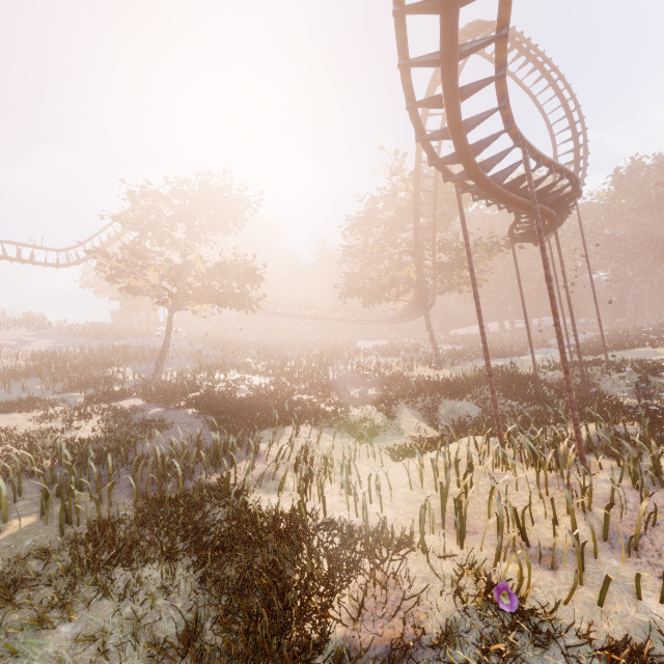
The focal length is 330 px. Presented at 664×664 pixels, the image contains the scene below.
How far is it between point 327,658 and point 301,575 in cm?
167

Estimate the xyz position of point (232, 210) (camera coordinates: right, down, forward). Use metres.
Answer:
(-7.03, -8.65, 23.56)

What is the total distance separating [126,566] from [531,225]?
18746 millimetres

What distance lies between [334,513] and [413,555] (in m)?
2.32

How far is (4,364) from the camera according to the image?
26.9m

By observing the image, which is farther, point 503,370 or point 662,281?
point 662,281

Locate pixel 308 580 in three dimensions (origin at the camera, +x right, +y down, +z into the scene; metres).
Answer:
(-0.39, 4.19, 5.60)

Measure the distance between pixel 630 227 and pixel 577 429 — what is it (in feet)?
305

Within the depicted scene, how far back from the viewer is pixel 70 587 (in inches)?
221

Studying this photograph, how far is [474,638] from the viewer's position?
177 inches

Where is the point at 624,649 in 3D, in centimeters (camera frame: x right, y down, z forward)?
(381, 415, 433)

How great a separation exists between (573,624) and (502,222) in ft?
260

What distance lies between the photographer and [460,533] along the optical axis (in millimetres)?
6102

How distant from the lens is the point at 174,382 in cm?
2548

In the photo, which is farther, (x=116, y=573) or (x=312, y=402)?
(x=312, y=402)

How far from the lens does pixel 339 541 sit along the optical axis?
6.84m

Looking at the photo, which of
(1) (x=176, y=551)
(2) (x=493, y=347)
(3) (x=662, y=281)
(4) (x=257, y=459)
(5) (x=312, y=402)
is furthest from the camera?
(3) (x=662, y=281)

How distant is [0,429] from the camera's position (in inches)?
586

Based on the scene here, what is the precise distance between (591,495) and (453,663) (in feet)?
16.8

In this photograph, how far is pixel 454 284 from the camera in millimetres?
35125

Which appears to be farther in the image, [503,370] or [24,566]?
[503,370]

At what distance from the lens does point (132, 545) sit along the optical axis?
6453 mm

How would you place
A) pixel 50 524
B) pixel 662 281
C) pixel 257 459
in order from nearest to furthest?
pixel 50 524 < pixel 257 459 < pixel 662 281
